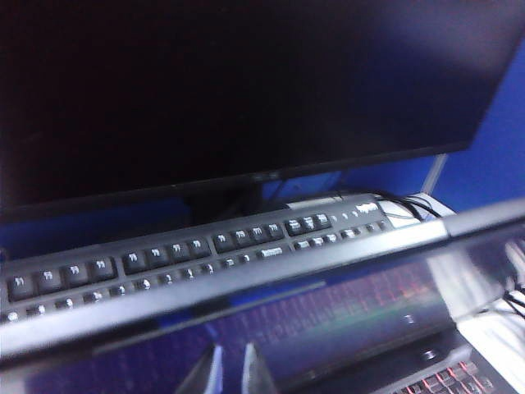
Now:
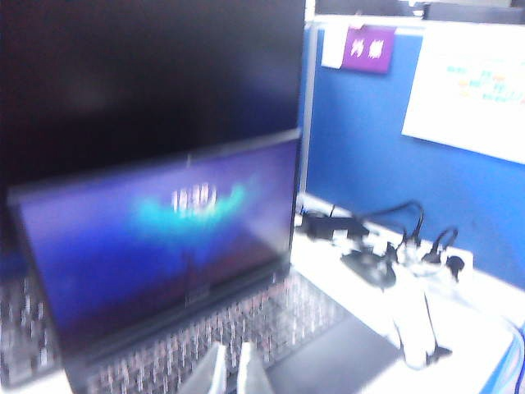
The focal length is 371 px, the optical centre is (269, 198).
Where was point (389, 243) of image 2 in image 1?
out of view
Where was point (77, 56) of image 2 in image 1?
out of view
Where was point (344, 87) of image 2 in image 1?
out of view
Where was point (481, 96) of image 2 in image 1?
out of view
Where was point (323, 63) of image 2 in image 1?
out of view
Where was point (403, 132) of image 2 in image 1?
out of view
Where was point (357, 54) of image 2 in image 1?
out of view
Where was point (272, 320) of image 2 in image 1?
out of view
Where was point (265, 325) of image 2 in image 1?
out of view
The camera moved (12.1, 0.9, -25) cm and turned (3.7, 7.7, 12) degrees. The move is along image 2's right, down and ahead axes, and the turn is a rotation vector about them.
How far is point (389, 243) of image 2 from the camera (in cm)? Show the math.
Match in image 1: out of view, so can't triangulate
Estimated depth ≈ 74.9 cm
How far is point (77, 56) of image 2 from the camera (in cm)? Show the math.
Match in image 1: out of view, so can't triangulate
Estimated depth ≈ 41.8 cm
